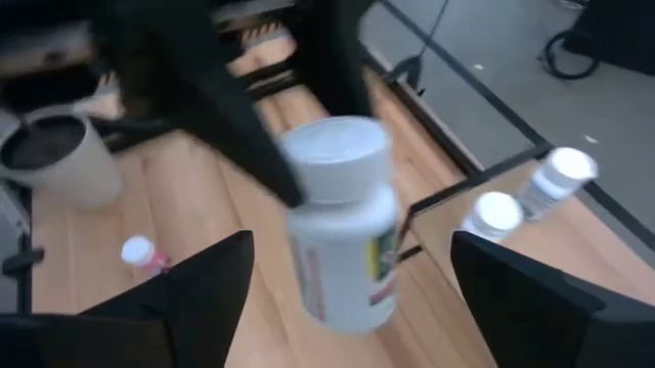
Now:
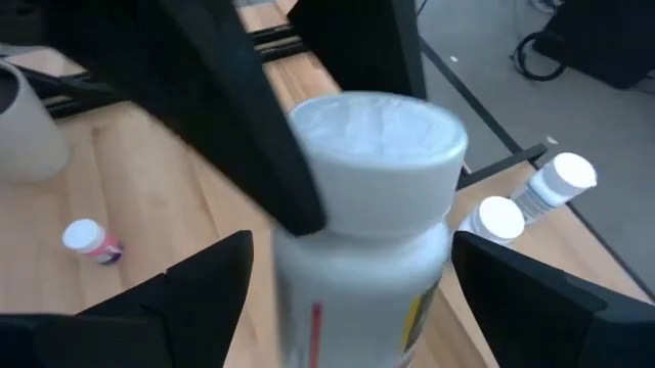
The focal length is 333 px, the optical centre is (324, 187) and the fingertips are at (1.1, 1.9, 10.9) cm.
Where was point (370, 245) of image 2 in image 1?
[340, 208]
